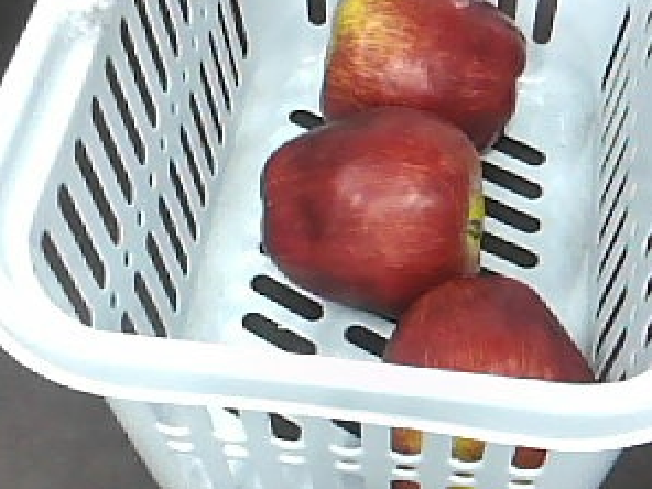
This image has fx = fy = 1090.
- measured depth of the spot at column 5, row 388: 41 cm
- d(the spot at column 164, row 128, the spot at column 624, row 351): 17 cm
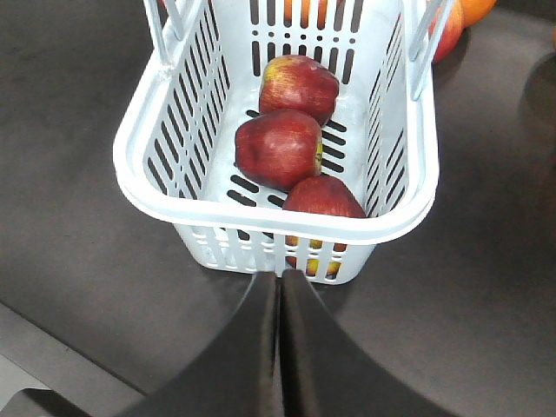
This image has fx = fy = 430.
- measured depth of the spot at column 522, row 68: 53 cm
- d(the spot at column 195, row 23, the spot at column 440, row 104): 30 cm
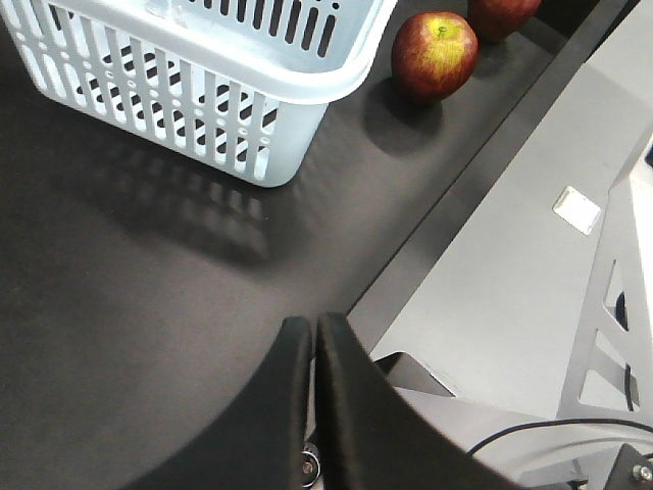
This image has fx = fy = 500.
- measured depth of the spot at column 282, row 231: 40 cm
- d(the spot at column 23, row 315, the spot at column 246, row 180): 18 cm
